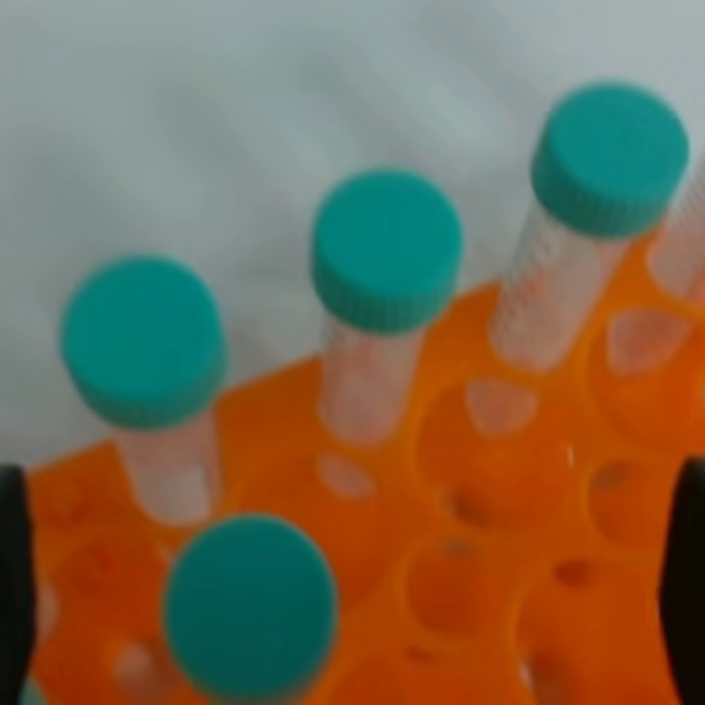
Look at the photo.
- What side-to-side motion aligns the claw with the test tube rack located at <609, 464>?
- 5.1 centimetres right
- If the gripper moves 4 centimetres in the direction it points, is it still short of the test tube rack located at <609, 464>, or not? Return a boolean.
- True
